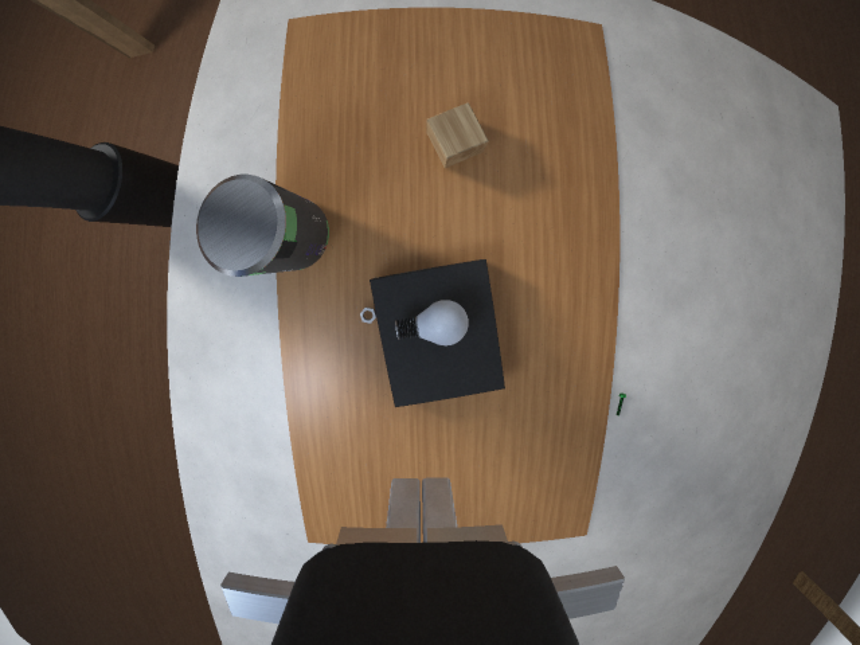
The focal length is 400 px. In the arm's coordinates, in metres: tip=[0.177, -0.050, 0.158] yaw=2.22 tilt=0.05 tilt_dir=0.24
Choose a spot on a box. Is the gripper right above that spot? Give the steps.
Box: at (427, 360)
Spot straight below the gripper: (424, 351)
Gap right in the image: about 0.003 m
Gap up in the image: about -0.007 m
Image right, in the arm's axes = (cos(yaw), sin(yaw)) = (cos(2.22), sin(2.22)) = (-0.605, 0.797)
Image up, in the arm's axes = (-sin(yaw), cos(yaw)) = (-0.797, -0.605)
Move = gap right * image right + gap up * image up = 0.003 * (-0.605, 0.797) + (-0.007) * (-0.797, -0.605) = (0.004, 0.007) m
Goal = tip + move = (0.177, -0.050) + (0.004, 0.007) = (0.181, -0.043) m
Length of the move = sqrt(0.004^2 + 0.007^2) = 0.008 m
Lined up (within 0.02 m)? 0.008 < 0.02, so yes
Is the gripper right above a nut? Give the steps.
Nut: at (364, 319)
Spot straight below the gripper: (424, 351)
Gap right in the image: about -0.052 m
Gap up in the image: about 0.023 m
Image right, in the arm's axes = (cos(yaw), sin(yaw)) = (cos(2.22), sin(2.22)) = (-0.605, 0.797)
Image up, in the arm's axes = (-sin(yaw), cos(yaw)) = (-0.797, -0.605)
Move = gap right * image right + gap up * image up = -0.052 * (-0.605, 0.797) + 0.023 * (-0.797, -0.605) = (0.013, -0.055) m
Goal = tip + move = (0.177, -0.050) + (0.013, -0.055) = (0.190, -0.105) m
Length of the move = sqrt(0.013^2 + (-0.055)^2) = 0.057 m
Lined up (within 0.02 m)? 0.057 >= 0.02, so no
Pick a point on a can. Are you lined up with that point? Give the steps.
Can: at (260, 227)
Spot straight below the gripper: (424, 351)
Gap right in the image: about -0.098 m
Gap up in the image: about 0.099 m
Image right, in the arm's axes = (cos(yaw), sin(yaw)) = (cos(2.22), sin(2.22)) = (-0.605, 0.797)
Image up, in the arm's axes = (-sin(yaw), cos(yaw)) = (-0.797, -0.605)
Move = gap right * image right + gap up * image up = -0.098 * (-0.605, 0.797) + 0.099 * (-0.797, -0.605) = (-0.020, -0.138) m
Goal = tip + move = (0.177, -0.050) + (-0.020, -0.138) = (0.157, -0.188) m
Length of the move = sqrt((-0.020)^2 + (-0.138)^2) = 0.139 m
Lined up (within 0.02 m)? 0.139 >= 0.02, so no
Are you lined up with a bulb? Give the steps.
Bulb: at (436, 324)
Spot straight below the gripper: (424, 351)
Gap right in the image: about 0.010 m
Gap up in the image: about 0.028 m
Image right, in the arm's axes = (cos(yaw), sin(yaw)) = (cos(2.22), sin(2.22)) = (-0.605, 0.797)
Image up, in the arm's axes = (-sin(yaw), cos(yaw)) = (-0.797, -0.605)
Move = gap right * image right + gap up * image up = 0.010 * (-0.605, 0.797) + 0.028 * (-0.797, -0.605) = (-0.028, -0.009) m
Goal = tip + move = (0.177, -0.050) + (-0.028, -0.009) = (0.149, -0.059) m
Length of the move = sqrt((-0.028)^2 + (-0.009)^2) = 0.029 m
Lined up (within 0.02 m)? 0.029 >= 0.02, so no
